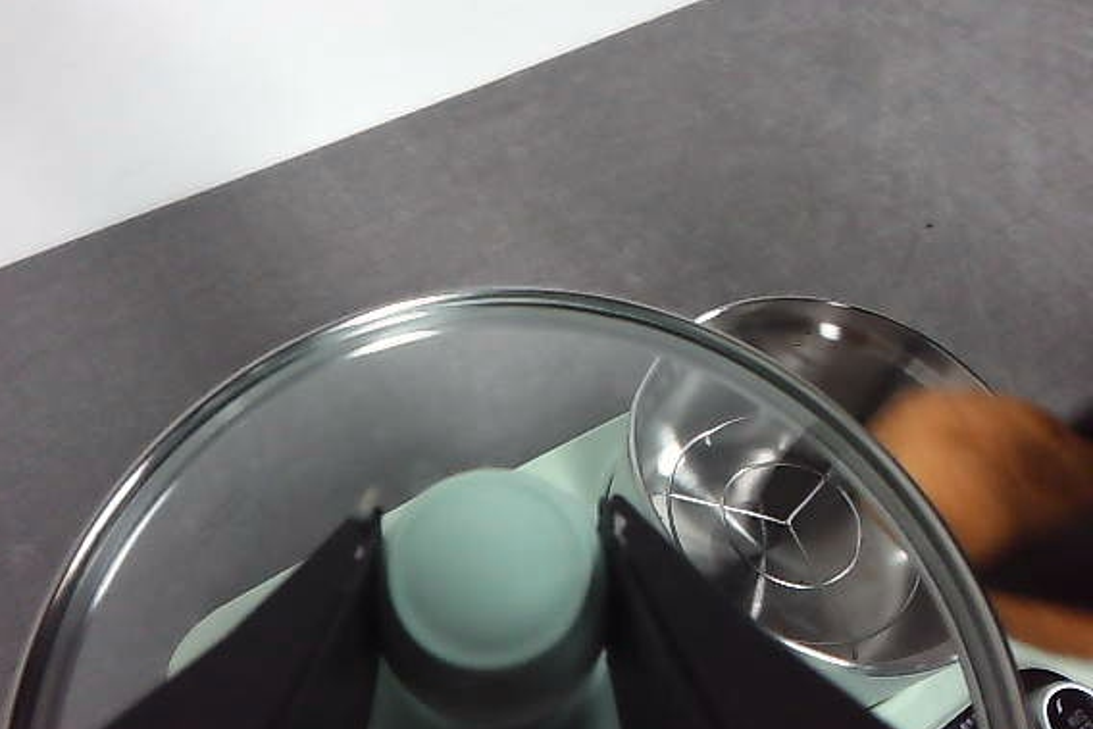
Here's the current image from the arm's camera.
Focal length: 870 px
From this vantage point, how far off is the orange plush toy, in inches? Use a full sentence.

The estimated depth of the orange plush toy from the camera is 11.6 inches.

